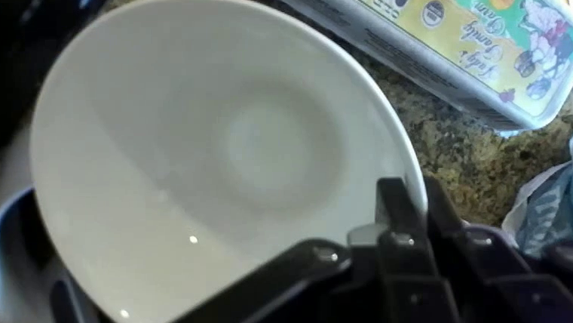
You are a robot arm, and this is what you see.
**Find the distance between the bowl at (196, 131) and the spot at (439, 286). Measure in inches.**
4.8 in

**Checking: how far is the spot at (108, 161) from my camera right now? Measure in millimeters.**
196 mm

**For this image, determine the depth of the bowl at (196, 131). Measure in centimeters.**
20.0 cm

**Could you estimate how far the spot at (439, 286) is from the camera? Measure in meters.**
0.101 m

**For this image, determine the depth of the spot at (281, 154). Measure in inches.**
7.9 in

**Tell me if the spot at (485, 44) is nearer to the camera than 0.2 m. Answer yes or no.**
No

